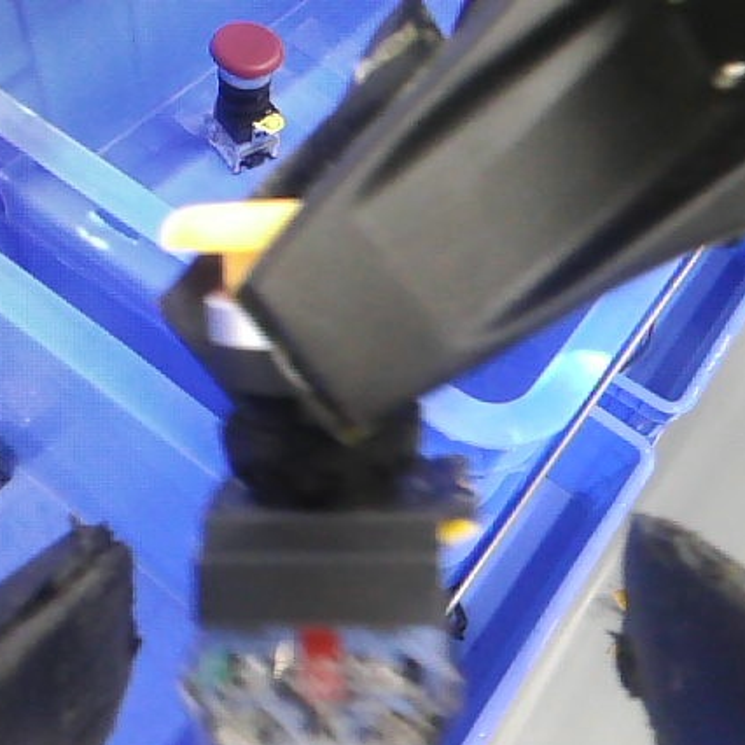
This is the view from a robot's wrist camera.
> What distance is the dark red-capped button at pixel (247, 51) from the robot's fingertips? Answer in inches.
16.9
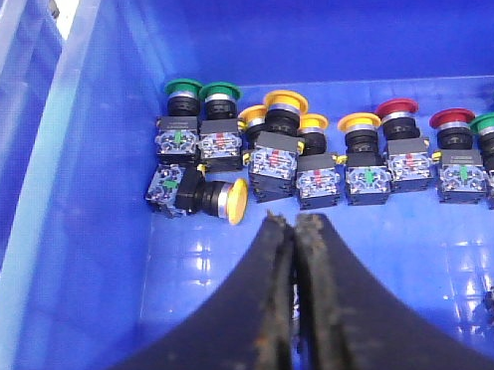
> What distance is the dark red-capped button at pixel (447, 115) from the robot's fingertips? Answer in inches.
13.3
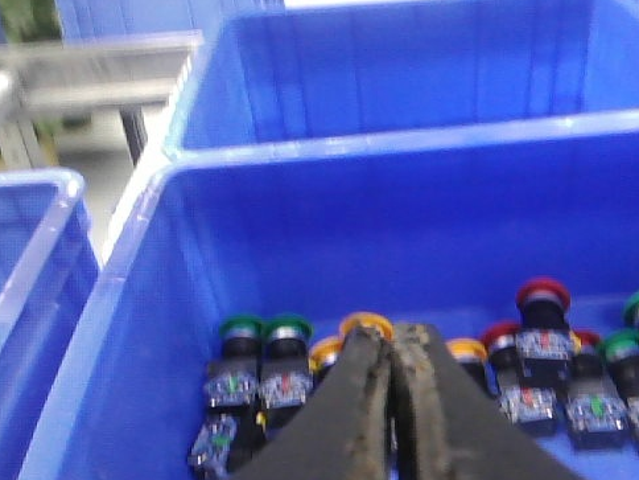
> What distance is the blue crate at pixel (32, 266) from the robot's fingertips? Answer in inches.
12.0
